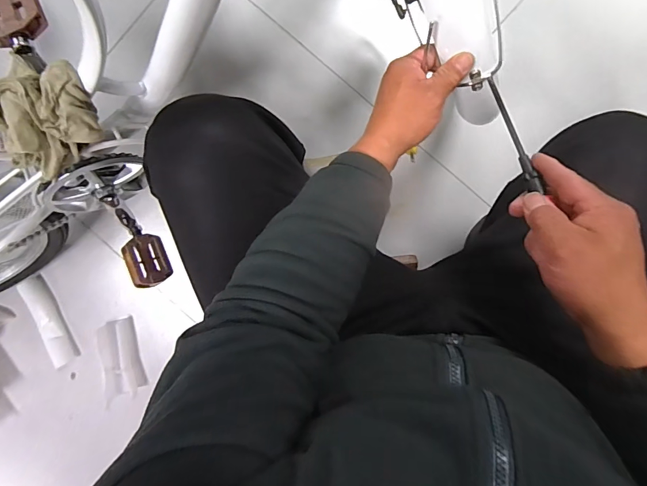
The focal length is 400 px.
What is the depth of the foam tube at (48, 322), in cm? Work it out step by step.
Opposite edges: (28, 277), (69, 363)
Physical span ≈ 20.3 cm
Apparent span = √((69 − 28)² + (363 − 277)²) = 95 px
Depth = focal length × physical span / apparent span = 400 × 20.3 / 95 = 85.5 cm
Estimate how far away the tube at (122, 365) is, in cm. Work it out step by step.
Opposite edges: (112, 320), (130, 396)
Physical span ≈ 16.9 cm
Apparent span = √((130 − 112)² + (396 − 320)²) = 78 px
Depth = focal length × physical span / apparent span = 400 × 16.9 / 78 = 86.7 cm
